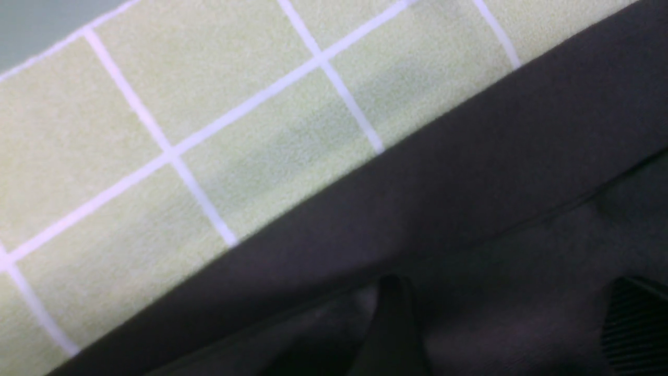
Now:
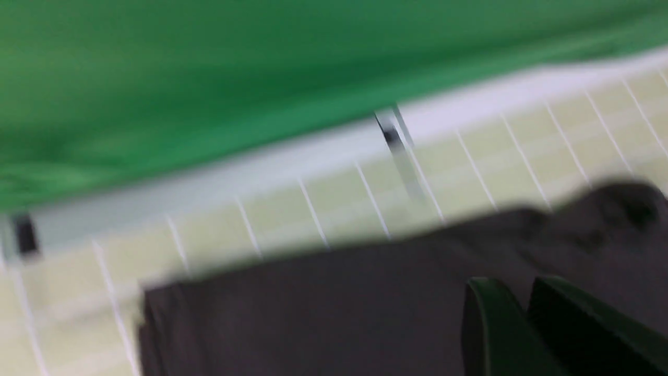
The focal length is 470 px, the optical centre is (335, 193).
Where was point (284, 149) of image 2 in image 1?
out of view
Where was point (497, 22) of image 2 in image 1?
out of view
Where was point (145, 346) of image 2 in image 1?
out of view
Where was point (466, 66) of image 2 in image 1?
out of view
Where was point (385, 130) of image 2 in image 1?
out of view
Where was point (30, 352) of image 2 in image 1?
out of view
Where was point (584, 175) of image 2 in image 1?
out of view
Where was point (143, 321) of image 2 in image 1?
out of view
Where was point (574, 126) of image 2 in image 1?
out of view
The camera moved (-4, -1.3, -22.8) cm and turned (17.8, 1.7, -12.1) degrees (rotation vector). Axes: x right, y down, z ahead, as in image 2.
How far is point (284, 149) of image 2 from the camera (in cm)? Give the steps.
Match in image 1: out of view, so can't triangulate
Depth by eye ≈ 35.9 cm
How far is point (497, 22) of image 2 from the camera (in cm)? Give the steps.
Match in image 1: out of view, so can't triangulate
Depth by eye ≈ 34.8 cm
